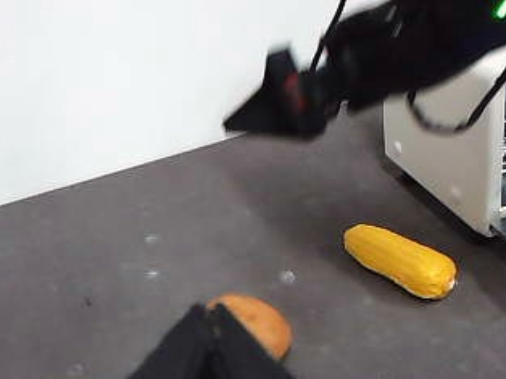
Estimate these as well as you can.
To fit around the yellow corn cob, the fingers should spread 4.2cm.
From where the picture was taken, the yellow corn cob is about 69.5cm away.
